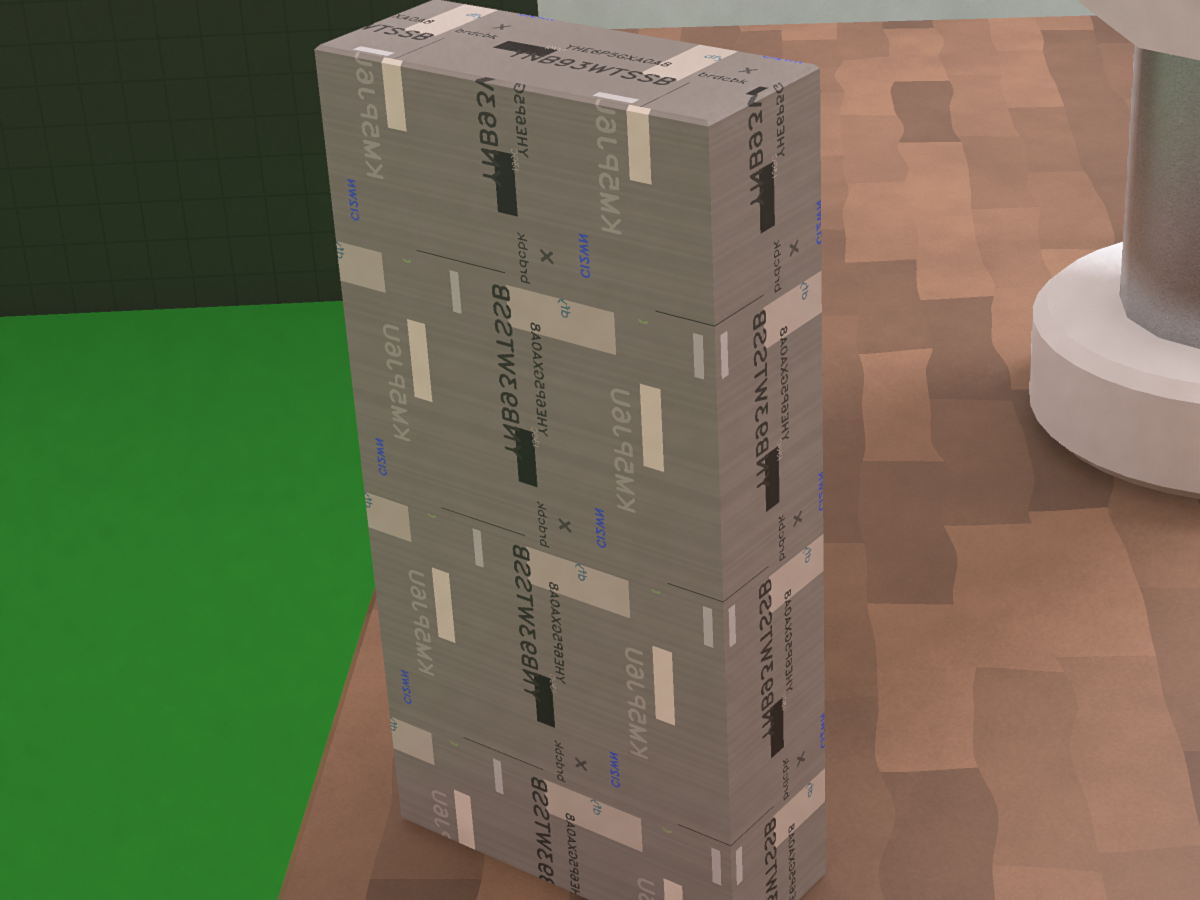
1. From where the camera is, is pixel [888, 246] the more distant one compared to the box at [591, 442]? (yes/no)
Yes.
2. Tell me how far it is between pixel [342, 608] and the box at [591, 442]. [meters]
2.03
3. Is pixel [82, 802] more than 1.6 meters from where the picture was taken? (yes/no)
Yes.
4. In terms of distance to the camera, which is greater: pixel [827, 188] or pixel [342, 608]?
pixel [342, 608]
5. How far from pixel [360, 505] is pixel [888, 246]? [meters]
1.89
6. For the log: distance between pixel [136, 278] and pixel [827, 188]? [meters]
2.43
7. Please report the distance between the lens and pixel [1024, 353]. [meters]
0.71
